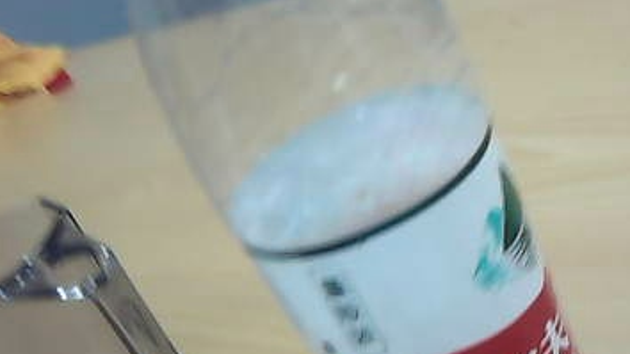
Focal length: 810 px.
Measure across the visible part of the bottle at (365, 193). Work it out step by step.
Actual size ≈ 5.7 cm
Endpoints: (248, 249), (494, 133)
Apparent size = √((494 − 248)² + (249 − 133)²) = 272 px
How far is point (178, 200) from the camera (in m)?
0.559
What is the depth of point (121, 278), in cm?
29.5
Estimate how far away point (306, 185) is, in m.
0.156
